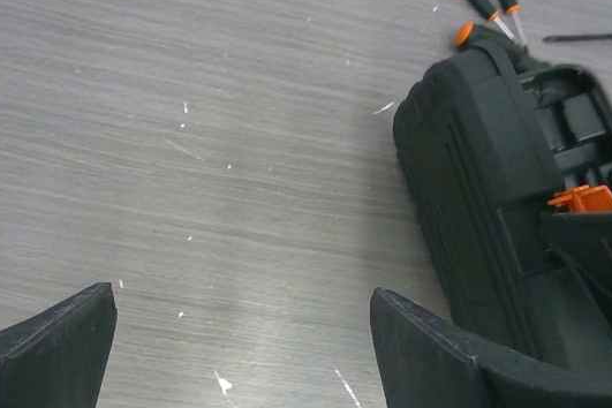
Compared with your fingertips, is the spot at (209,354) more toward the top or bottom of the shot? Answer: The spot at (209,354) is nearer the bottom of the shot than the fingertips.
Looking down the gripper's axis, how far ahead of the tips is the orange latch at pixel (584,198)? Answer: Something like 8.7 centimetres.
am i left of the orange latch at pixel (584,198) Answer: yep
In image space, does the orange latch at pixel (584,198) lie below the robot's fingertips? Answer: Nope.
